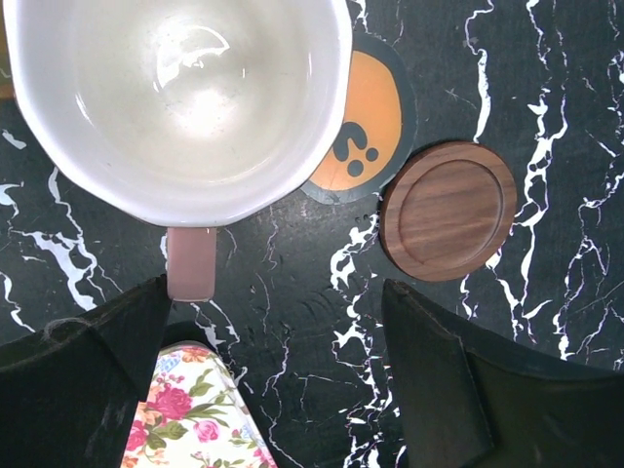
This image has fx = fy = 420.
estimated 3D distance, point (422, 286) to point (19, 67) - 24.9 centimeters
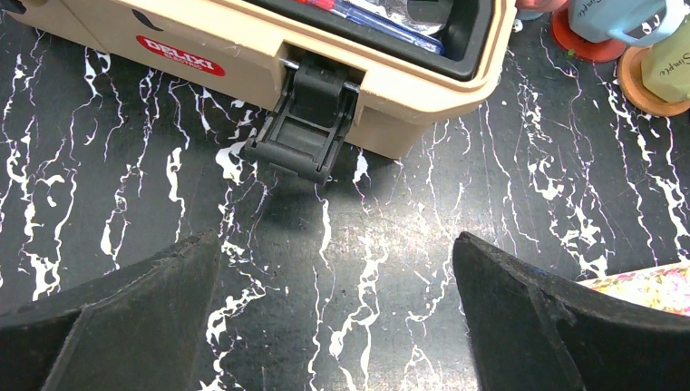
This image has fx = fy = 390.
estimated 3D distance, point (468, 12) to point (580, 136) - 24.2 centimeters
